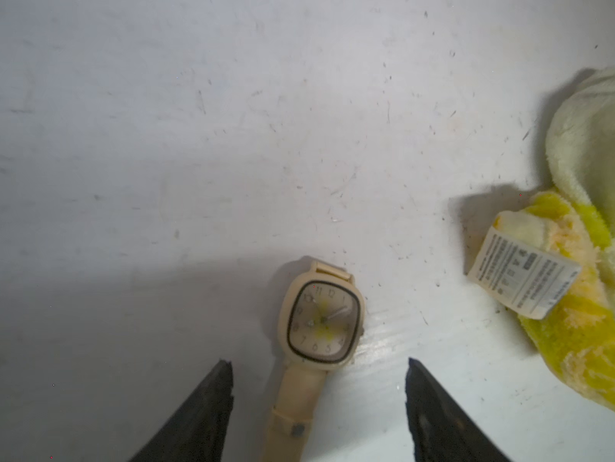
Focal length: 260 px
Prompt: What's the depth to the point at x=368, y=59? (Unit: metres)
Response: I'd estimate 0.124 m.

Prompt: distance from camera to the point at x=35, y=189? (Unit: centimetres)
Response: Somewhere near 8.9 cm.

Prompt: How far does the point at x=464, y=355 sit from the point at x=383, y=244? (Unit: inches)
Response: About 2.8 in, straight-line.

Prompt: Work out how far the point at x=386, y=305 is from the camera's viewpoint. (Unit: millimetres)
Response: 121 mm from the camera.

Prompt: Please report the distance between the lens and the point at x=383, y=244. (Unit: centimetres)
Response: 12.1 cm from the camera.

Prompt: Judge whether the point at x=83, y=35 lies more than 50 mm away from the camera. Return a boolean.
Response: true

